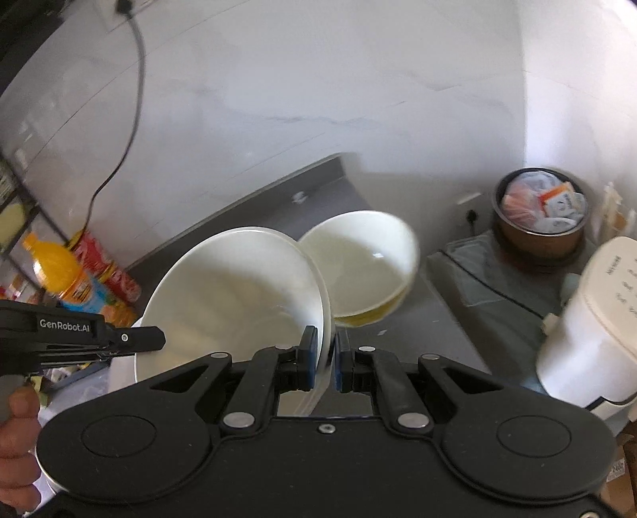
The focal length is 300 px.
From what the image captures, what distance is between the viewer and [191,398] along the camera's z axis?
0.060m

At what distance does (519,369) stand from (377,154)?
52.1 centimetres

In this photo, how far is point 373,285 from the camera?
0.377 meters

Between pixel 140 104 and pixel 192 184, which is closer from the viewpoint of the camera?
pixel 140 104

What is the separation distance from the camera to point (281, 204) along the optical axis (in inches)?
22.55

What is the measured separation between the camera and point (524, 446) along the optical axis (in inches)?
1.58

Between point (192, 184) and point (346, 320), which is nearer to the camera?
point (346, 320)

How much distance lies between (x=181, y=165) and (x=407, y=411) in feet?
1.799

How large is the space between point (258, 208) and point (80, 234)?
1.284 ft

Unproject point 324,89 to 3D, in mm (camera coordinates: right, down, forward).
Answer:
(-7, -310, 464)

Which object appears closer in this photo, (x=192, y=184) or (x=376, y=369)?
(x=376, y=369)

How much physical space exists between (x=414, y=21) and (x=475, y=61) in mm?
181

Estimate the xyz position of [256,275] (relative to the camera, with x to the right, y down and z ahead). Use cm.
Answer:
(-4.8, 0.8, 19.5)

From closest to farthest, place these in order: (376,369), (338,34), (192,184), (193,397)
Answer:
(193,397), (376,369), (338,34), (192,184)

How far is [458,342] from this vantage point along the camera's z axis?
0.961 feet

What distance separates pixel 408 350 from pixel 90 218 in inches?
24.84

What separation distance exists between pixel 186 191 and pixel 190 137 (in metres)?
0.109

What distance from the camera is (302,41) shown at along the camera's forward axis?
1.291 ft

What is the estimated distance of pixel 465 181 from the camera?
0.702 meters

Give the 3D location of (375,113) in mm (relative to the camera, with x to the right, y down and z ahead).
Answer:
(93, -293, 520)

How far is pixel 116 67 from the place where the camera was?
30.9 centimetres

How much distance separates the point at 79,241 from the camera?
0.422 m

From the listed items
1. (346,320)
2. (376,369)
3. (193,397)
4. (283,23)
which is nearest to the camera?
(193,397)
